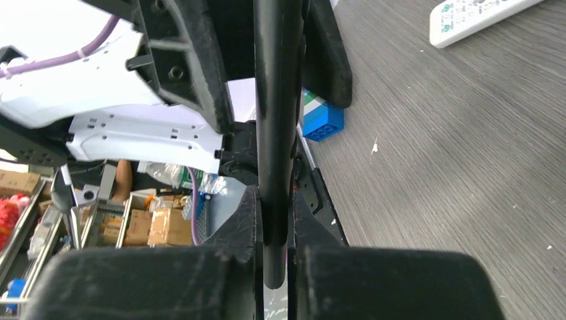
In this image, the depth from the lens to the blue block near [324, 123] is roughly 42.8 cm.
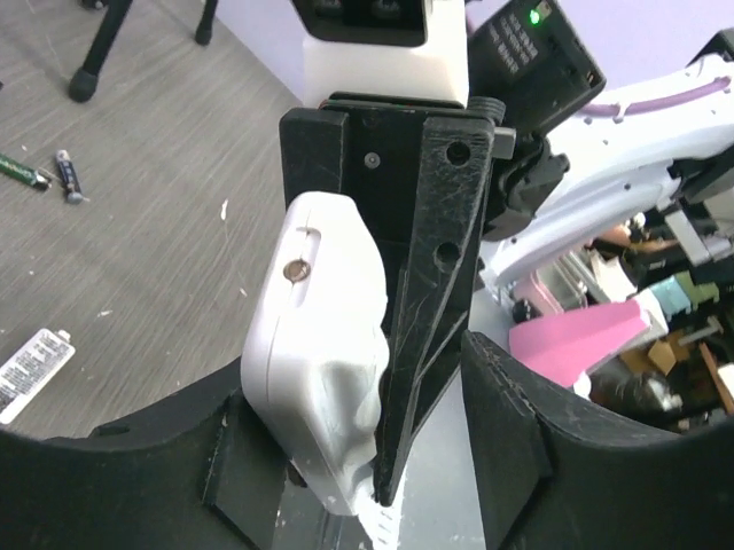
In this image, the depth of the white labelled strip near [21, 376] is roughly 29.4 cm.
